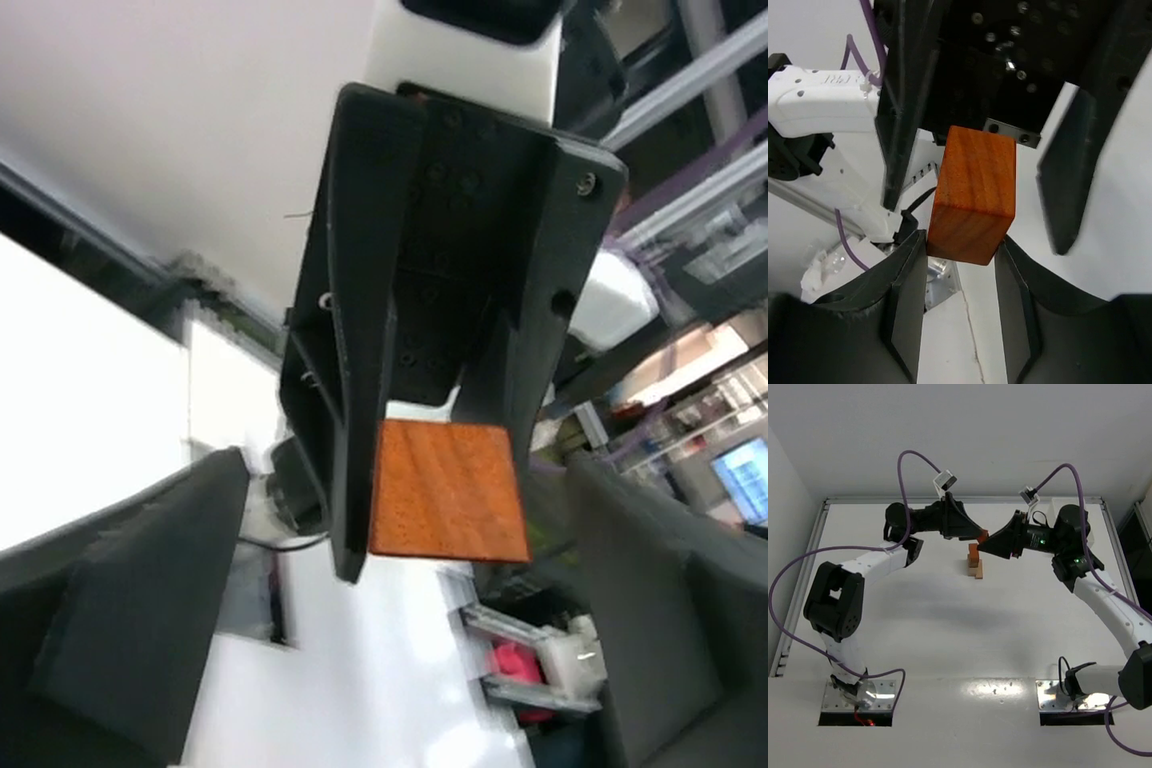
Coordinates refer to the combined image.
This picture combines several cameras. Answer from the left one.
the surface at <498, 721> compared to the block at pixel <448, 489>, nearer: the block at pixel <448, 489>
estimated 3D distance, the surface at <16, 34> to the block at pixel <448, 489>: 31.5 inches
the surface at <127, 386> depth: 25.5 inches
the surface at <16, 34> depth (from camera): 27.3 inches
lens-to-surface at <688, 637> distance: 3.0 inches
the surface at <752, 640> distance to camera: 2.4 inches
